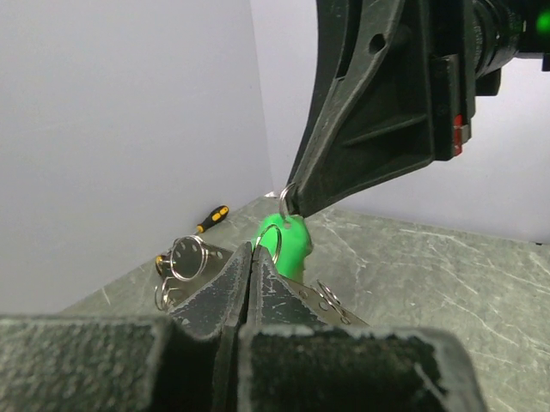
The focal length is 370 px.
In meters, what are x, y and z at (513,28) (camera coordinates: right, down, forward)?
(0.146, -0.109, 0.227)

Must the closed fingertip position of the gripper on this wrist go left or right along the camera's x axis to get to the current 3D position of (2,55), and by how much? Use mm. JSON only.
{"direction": "left", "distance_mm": 372}

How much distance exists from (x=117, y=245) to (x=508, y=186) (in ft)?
2.453

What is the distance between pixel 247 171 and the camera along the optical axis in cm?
95.7

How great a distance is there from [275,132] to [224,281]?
2.954ft

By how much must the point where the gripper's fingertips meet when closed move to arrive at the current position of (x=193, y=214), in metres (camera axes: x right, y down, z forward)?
(-0.175, 0.000, 0.686)

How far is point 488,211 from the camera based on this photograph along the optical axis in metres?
0.738

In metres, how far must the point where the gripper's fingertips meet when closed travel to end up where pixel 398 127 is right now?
0.091

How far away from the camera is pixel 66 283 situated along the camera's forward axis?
24.84 inches

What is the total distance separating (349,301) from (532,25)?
0.425 metres

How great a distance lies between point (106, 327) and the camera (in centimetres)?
3.4

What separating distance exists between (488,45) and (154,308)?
0.568 meters

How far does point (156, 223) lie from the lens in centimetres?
76.0

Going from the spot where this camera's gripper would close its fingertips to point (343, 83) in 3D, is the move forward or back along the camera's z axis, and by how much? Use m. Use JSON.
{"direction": "forward", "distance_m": 0.019}

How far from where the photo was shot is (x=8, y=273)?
0.556 m

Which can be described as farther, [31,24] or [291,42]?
[291,42]

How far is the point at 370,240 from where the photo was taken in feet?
2.389

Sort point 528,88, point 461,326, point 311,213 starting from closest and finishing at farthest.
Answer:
1. point 311,213
2. point 461,326
3. point 528,88

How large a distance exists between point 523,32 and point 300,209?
205 mm

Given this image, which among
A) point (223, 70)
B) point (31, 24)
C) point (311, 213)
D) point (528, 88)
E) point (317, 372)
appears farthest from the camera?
point (223, 70)

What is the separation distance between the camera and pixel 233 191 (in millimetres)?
927

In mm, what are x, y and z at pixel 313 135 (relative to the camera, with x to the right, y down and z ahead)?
(17, -32, 168)

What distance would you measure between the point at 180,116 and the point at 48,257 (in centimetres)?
36.1

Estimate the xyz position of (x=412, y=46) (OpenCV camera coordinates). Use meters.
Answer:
(0.064, -0.074, 0.172)

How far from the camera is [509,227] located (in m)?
0.726

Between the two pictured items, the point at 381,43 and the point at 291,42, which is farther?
the point at 291,42

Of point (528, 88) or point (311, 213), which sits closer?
point (311, 213)
